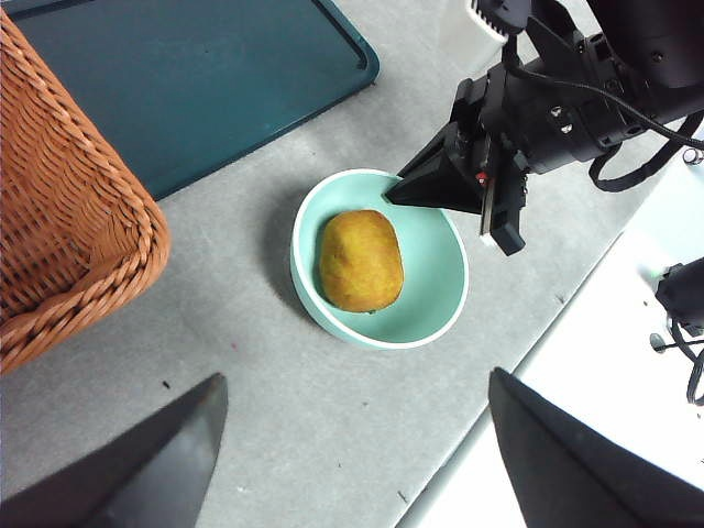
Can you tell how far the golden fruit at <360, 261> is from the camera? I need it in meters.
0.312 m
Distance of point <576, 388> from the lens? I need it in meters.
0.399 m
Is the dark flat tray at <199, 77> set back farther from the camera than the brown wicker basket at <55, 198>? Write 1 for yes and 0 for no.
1
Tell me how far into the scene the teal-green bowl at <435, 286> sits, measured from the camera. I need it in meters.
0.345 m
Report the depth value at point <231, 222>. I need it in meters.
0.336 m
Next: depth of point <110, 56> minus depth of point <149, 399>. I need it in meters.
0.065 m
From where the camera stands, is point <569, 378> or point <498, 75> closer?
Point <498, 75>
